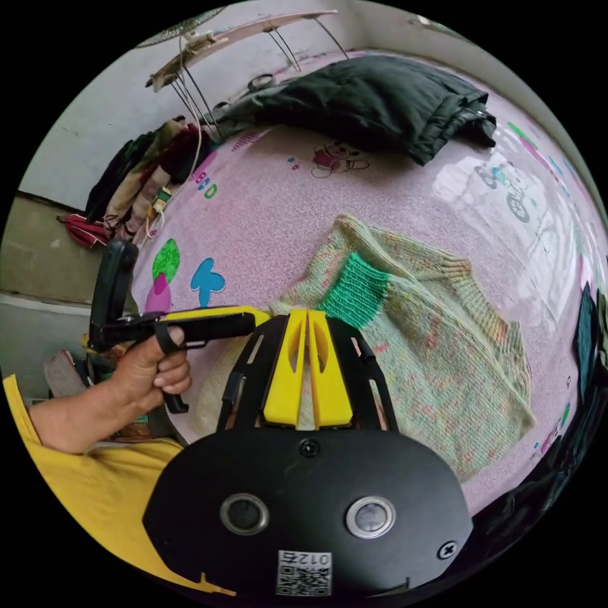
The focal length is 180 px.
Tell which is farther away: pixel [224, 159] or pixel [266, 294]. Reply in plain English.
It would be pixel [224, 159].

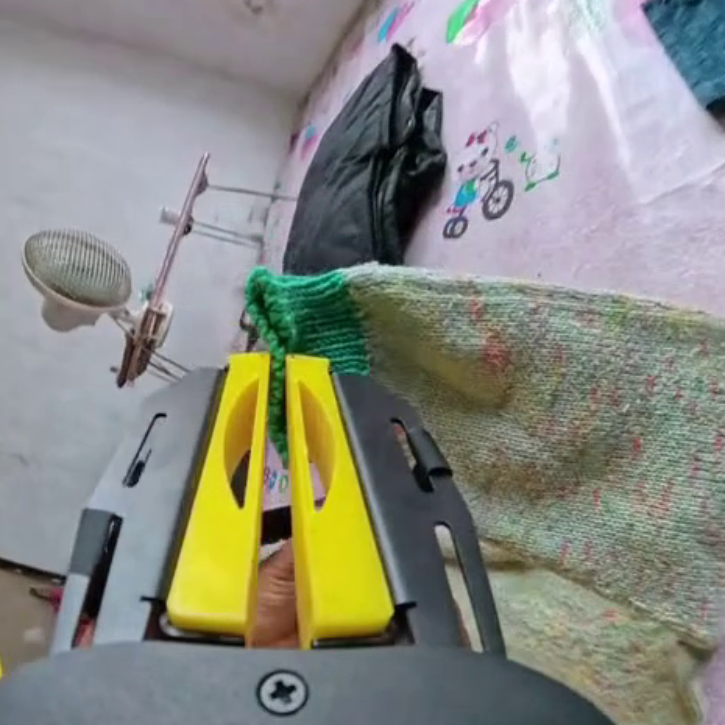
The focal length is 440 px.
Tell which is farther away: pixel [166, 169] or pixel [412, 499]. Reply in plain English.
It would be pixel [166, 169].

